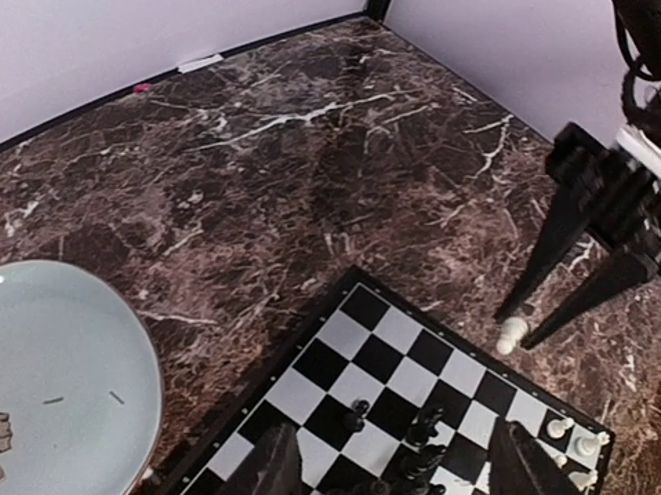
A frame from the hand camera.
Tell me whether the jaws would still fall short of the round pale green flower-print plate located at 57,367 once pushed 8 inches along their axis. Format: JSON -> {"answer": false}
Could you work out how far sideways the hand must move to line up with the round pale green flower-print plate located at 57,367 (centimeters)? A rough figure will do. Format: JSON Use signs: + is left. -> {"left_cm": 23}
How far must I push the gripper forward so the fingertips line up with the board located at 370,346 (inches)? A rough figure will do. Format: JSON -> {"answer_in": 8}
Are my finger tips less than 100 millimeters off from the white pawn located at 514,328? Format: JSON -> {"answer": false}
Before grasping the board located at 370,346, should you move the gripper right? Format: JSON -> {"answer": false}
